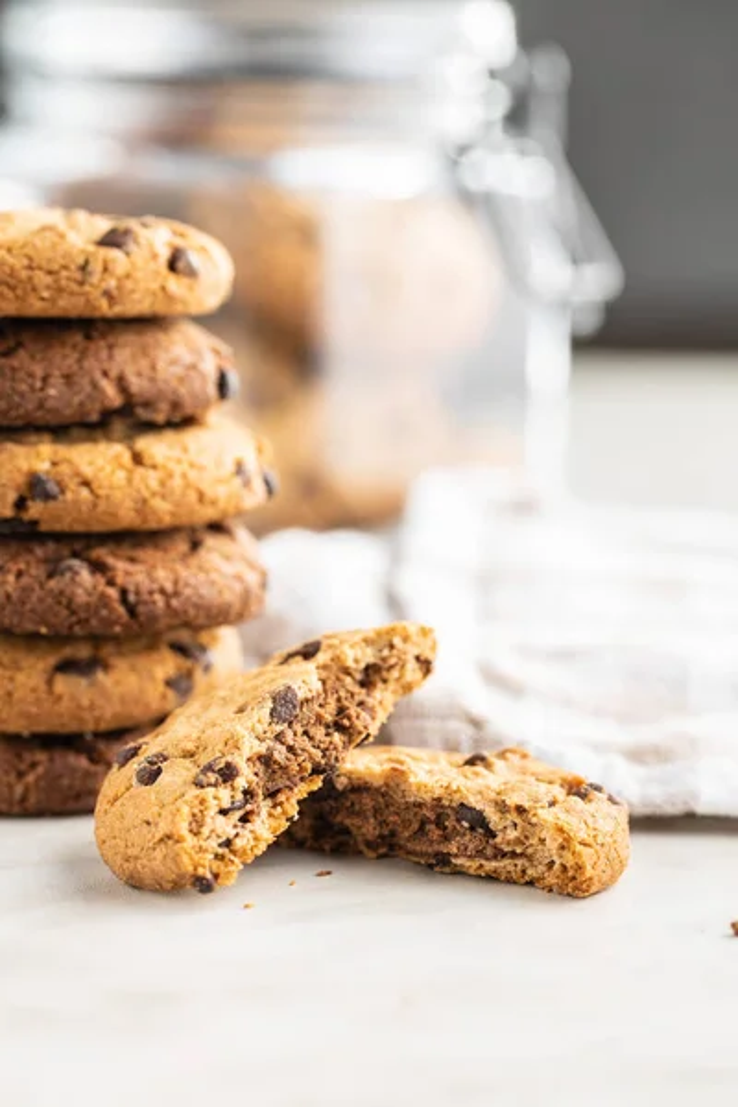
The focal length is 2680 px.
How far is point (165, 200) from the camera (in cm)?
67.9
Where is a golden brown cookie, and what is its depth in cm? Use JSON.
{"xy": [471, 818], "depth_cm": 48.3}
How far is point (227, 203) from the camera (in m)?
0.675
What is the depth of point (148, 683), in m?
0.514
